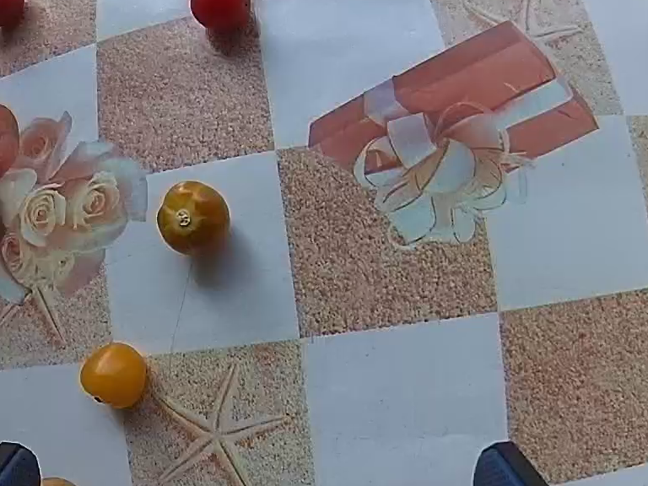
Query: Can the hand, opened 2 inches, get around the yellow-orange tomato at <115, 369>?
Result: Yes.
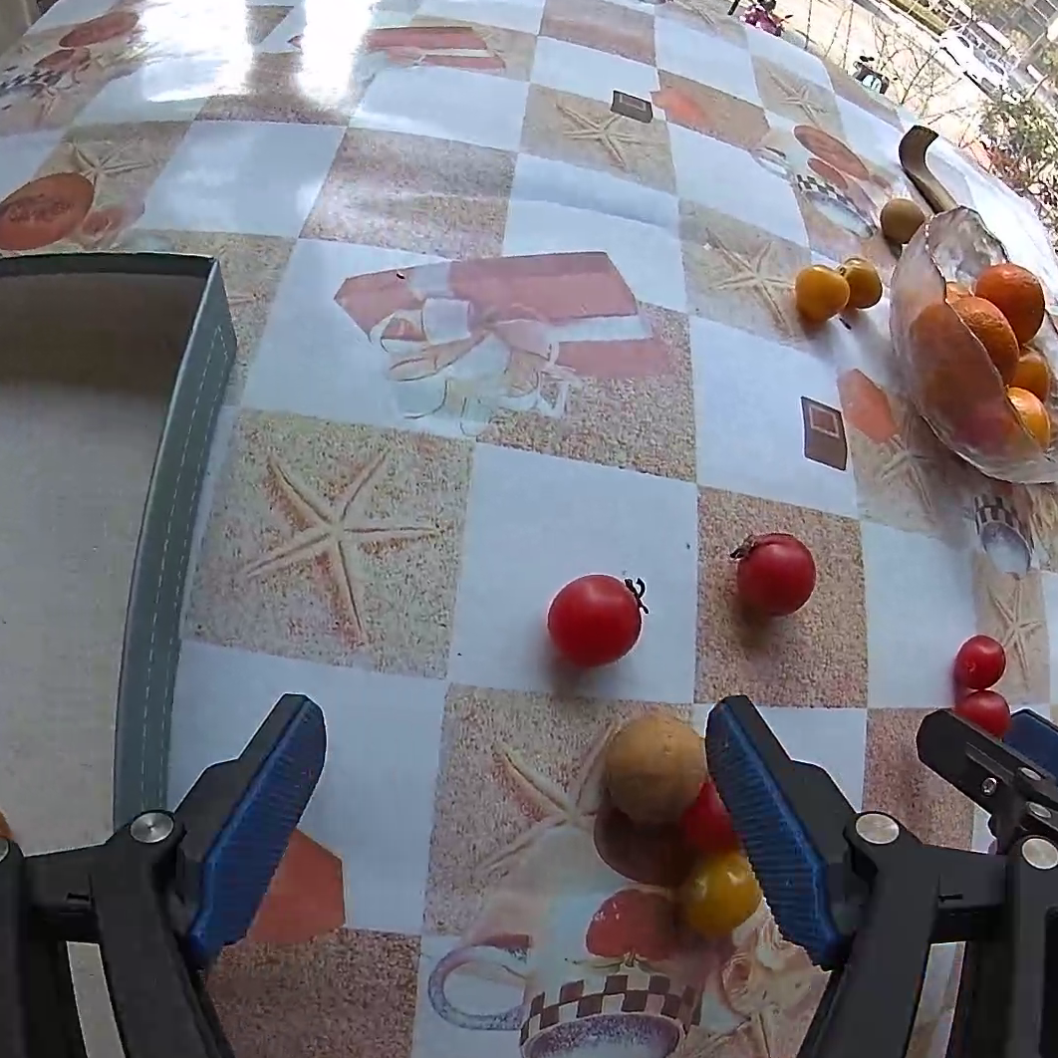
Query: Can the hand, opened 0.46 inches, get around the red tomato at <594, 621>?
Result: No.
